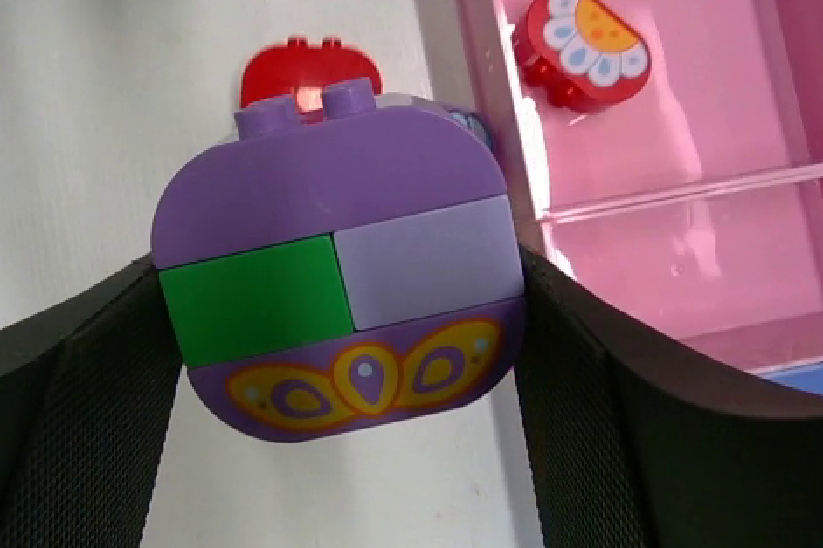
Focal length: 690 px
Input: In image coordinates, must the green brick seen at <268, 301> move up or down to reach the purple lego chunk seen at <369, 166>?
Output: Up
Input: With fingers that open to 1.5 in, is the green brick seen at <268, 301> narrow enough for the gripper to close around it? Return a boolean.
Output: True
